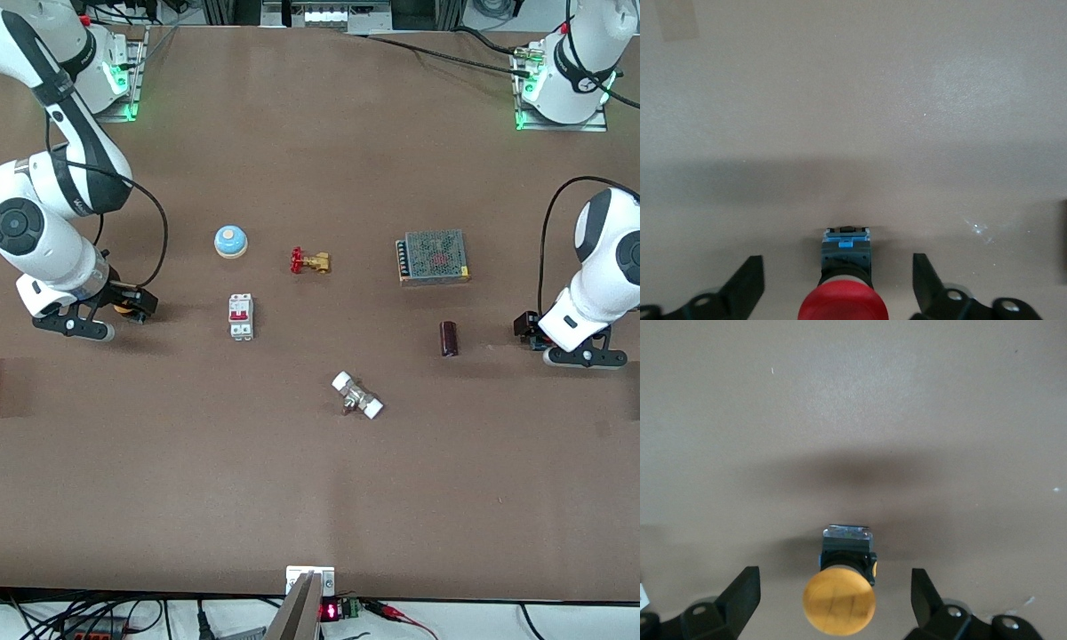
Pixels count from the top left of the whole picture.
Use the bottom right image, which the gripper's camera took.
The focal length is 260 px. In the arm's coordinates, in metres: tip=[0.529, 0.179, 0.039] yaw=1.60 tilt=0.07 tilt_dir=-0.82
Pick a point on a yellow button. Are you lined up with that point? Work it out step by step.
Yellow button: pixel (840, 600)
Going straight down, the gripper lands at: (838, 574)
Error right in the picture ≈ 0.005 m
Error up in the picture ≈ 0.003 m
Picture right, in the arm's axes = (cos(yaw), sin(yaw)) = (cos(1.60), sin(1.60)) = (-0.029, 1.000)
Picture up, in the arm's axes = (-sin(yaw), cos(yaw)) = (-1.000, -0.029)
Move = error right × picture right + error up × picture up = 0.005 × (-0.029, 1.000) + 0.003 × (-1.000, -0.029) = (-0.003, 0.005) m
Target = tip + move = (0.529, 0.179) + (-0.003, 0.005) = (0.526, 0.184) m
Distance to move = √((-0.003)² + 0.005²) = 0.006 m
Lined up (within 0.02 m)? 0.006 < 0.02, so yes
